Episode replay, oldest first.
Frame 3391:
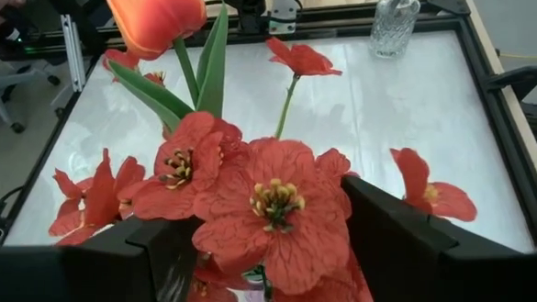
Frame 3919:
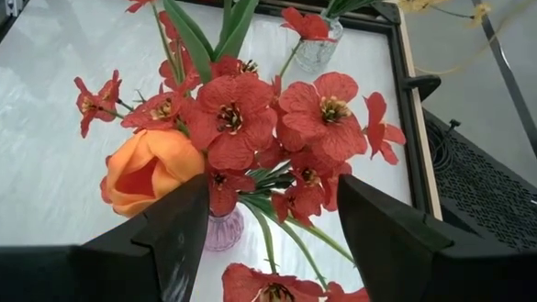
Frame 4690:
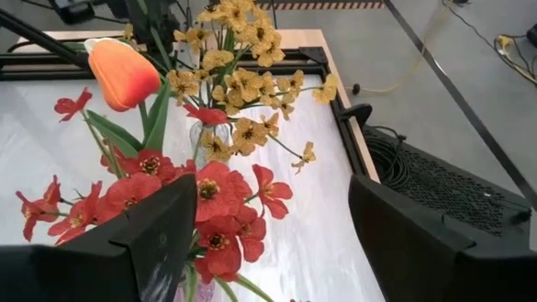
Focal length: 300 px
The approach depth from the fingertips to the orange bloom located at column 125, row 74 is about 7.9 centimetres.
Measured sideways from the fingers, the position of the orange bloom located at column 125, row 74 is 8.2 centimetres left.
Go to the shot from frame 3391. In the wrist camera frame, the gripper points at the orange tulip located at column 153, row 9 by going up.
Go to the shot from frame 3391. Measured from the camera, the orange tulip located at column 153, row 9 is 10.6 centimetres away.
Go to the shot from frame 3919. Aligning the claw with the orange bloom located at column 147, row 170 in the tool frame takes 4.2 centimetres left and 1.3 centimetres up.
